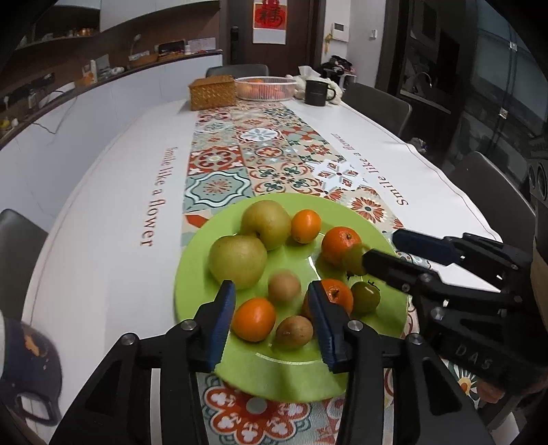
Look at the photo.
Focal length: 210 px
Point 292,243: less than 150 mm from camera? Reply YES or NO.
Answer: NO
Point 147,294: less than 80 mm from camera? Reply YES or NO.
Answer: NO
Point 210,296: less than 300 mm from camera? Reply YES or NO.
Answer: YES
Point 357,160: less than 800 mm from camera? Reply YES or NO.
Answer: YES
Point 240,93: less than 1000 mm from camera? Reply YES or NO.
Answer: YES
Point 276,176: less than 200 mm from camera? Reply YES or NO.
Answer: NO
